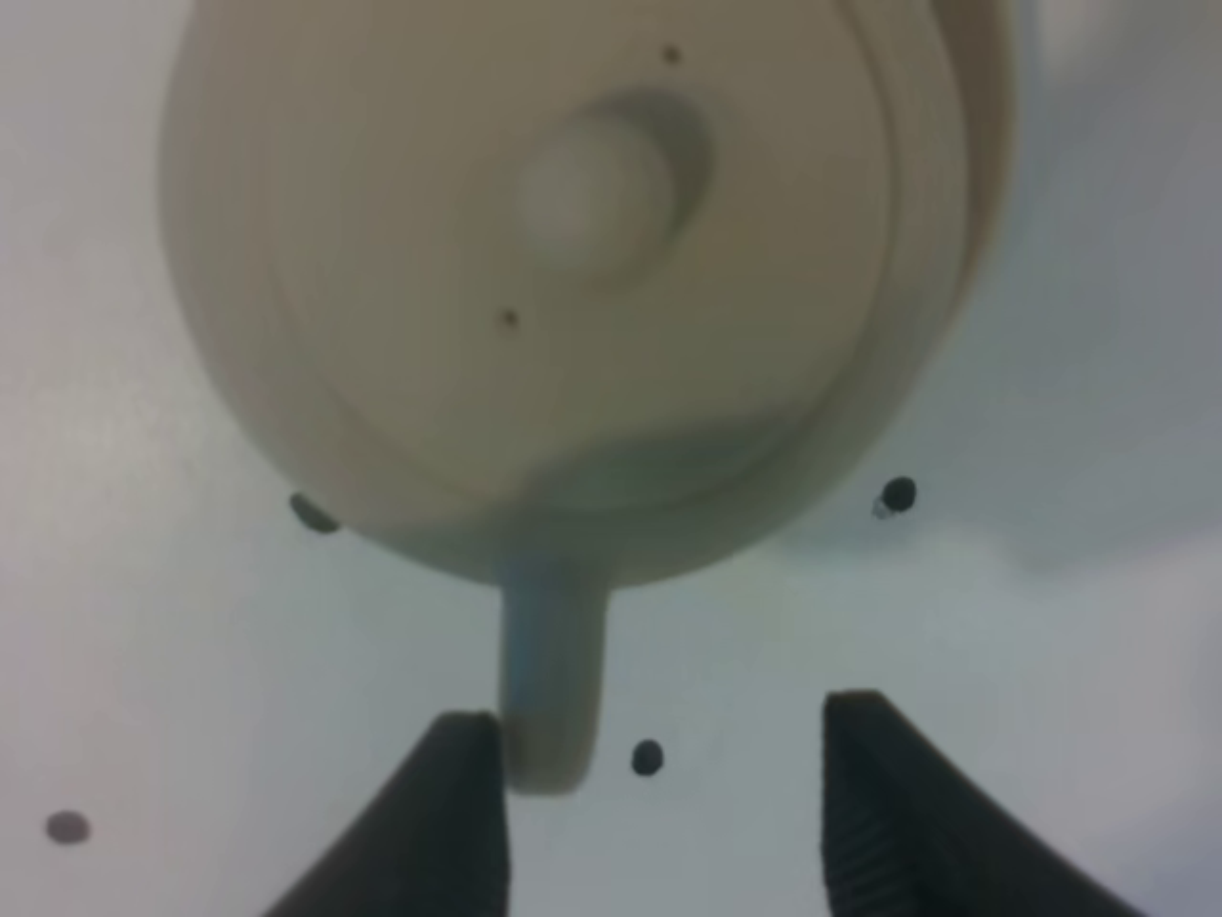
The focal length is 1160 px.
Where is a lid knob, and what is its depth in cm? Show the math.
Pixel: (596, 182)
Edges: (537, 257), (652, 142)
Size in the image = sqrt((652 - 537)^2 + (257 - 142)^2) = 163 px
Actual size: about 2.2 cm
Distance = focal length * actual size / size in the image = 1160 * 2.2 / 163 = 15.7 cm
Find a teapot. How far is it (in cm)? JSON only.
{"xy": [573, 249], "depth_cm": 16.4}
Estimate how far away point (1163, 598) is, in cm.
19.5
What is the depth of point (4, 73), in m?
0.165
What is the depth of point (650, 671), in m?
0.197
